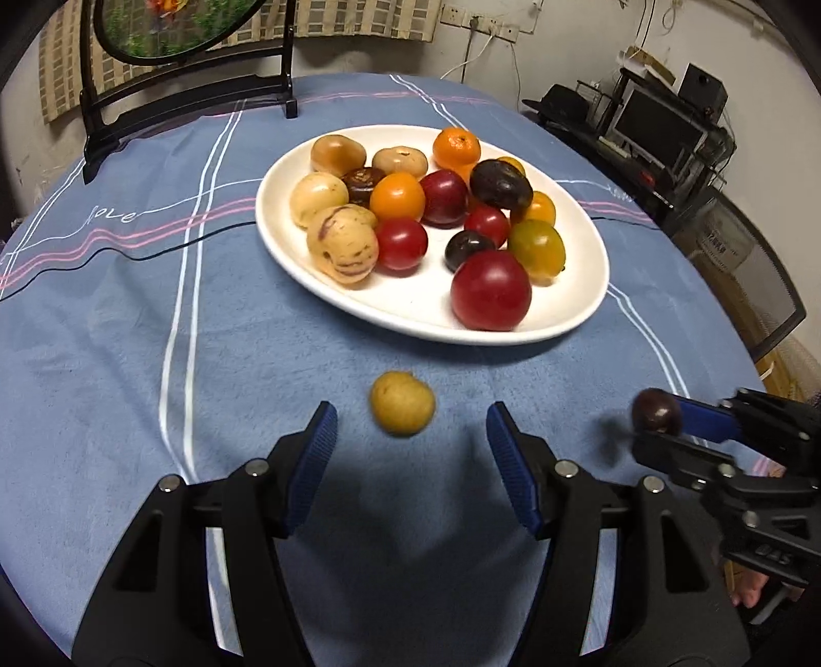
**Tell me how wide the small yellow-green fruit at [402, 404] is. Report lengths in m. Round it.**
0.03 meters

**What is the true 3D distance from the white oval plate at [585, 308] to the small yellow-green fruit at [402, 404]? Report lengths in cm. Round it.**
12 centimeters

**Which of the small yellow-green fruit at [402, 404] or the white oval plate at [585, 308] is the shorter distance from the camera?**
the small yellow-green fruit

